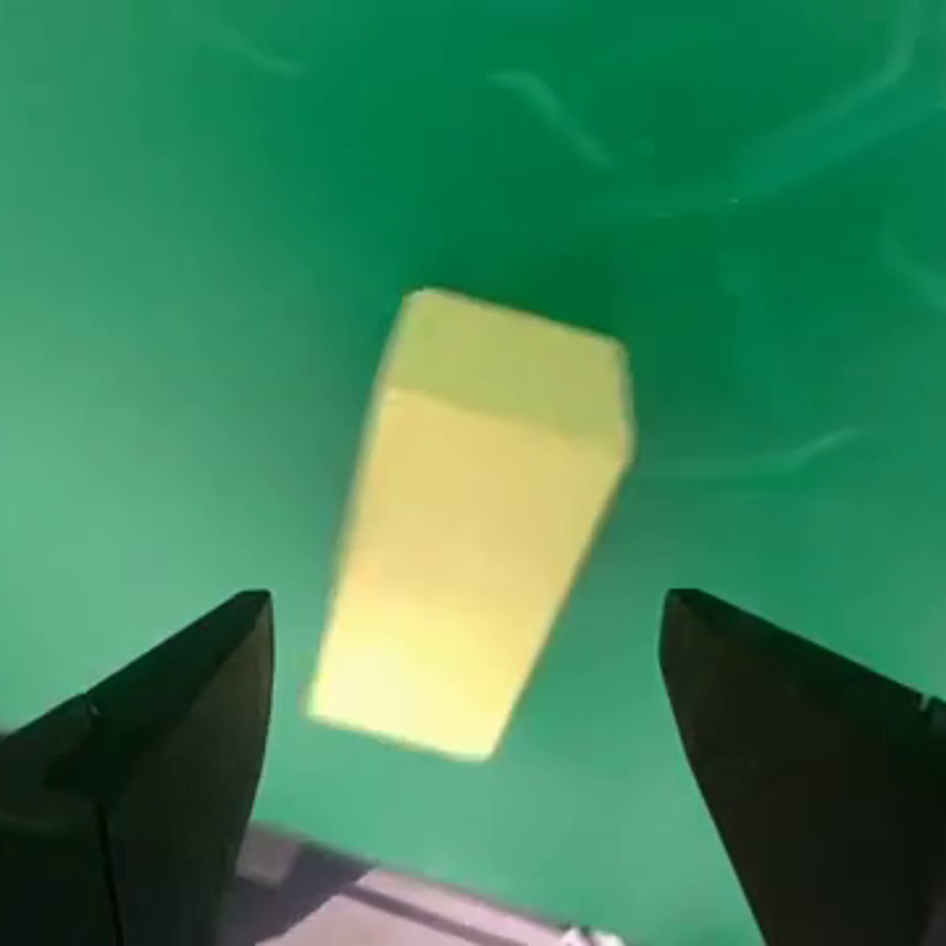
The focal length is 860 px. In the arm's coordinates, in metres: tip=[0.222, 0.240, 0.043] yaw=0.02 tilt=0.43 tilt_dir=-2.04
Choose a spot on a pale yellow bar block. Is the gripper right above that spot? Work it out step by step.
Pale yellow bar block: at (476, 513)
Spot straight below the gripper: (481, 570)
Gap right in the picture ≈ -0.002 m
Gap up in the picture ≈ 0.010 m
Picture right, in the arm's axes = (cos(yaw), sin(yaw)) = (cos(0.02), sin(0.02)) = (1.000, 0.020)
Picture up, in the arm's axes = (-sin(yaw), cos(yaw)) = (-0.020, 1.000)
Move = gap right × picture right + gap up × picture up = -0.002 × (1.000, 0.020) + 0.010 × (-0.020, 1.000) = (-0.002, 0.010) m
Goal = tip + move = (0.222, 0.240) + (-0.002, 0.010) = (0.220, 0.250) m
Distance to move = √((-0.002)² + 0.010²) = 0.010 m
Lined up (within 0.02 m)? 0.010 < 0.02, so yes
